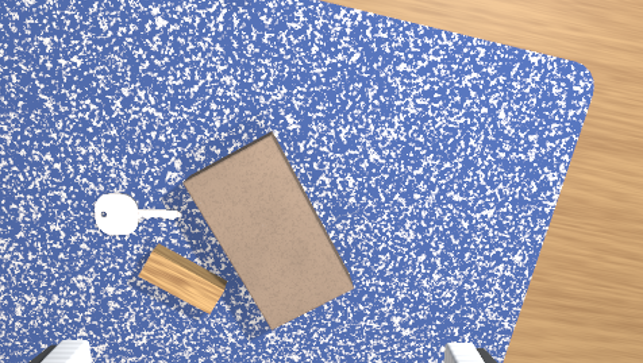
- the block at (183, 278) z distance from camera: 13.8 inches
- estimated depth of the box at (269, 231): 13.2 inches
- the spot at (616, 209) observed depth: 14.9 inches
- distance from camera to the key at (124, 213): 14.0 inches
